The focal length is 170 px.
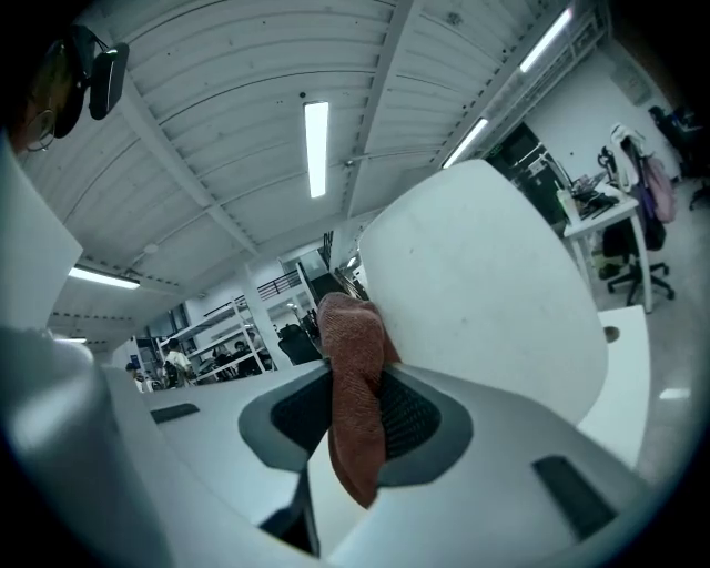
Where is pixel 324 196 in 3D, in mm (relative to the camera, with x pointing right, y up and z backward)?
(-551, 1437, -2719)

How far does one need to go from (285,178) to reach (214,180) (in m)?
0.893

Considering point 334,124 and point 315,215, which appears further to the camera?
point 315,215

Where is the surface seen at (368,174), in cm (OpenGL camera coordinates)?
(22.1, 181.3, -262.0)

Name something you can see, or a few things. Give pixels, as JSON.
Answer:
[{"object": "cloth", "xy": [357, 389]}, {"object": "shade", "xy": [477, 279]}]

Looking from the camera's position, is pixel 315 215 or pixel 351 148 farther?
pixel 315 215

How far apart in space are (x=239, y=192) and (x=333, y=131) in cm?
135.4

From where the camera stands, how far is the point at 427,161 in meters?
2.844

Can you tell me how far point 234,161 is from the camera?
132.6cm

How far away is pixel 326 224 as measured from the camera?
10.986 feet

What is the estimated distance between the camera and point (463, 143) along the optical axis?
1.945m

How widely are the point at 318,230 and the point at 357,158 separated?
5.632 feet

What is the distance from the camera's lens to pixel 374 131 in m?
1.590

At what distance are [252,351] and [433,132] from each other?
4.530 metres

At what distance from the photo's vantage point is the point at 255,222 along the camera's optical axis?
95.39 inches

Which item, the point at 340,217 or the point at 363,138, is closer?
the point at 363,138

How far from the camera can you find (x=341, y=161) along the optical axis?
210.3cm

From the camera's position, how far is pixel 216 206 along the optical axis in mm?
1607
